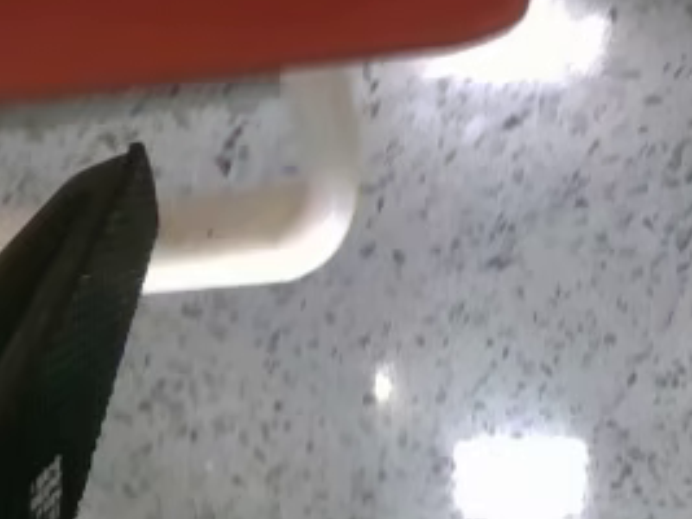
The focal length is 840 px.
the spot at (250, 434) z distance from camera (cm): 22.0
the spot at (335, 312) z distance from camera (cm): 18.9
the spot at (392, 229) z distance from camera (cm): 17.2
